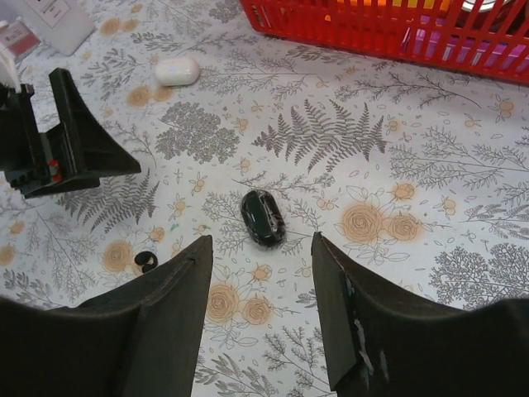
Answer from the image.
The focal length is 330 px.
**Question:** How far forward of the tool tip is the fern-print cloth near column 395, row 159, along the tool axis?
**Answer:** 0.184 m

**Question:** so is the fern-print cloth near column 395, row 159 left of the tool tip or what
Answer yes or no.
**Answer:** No

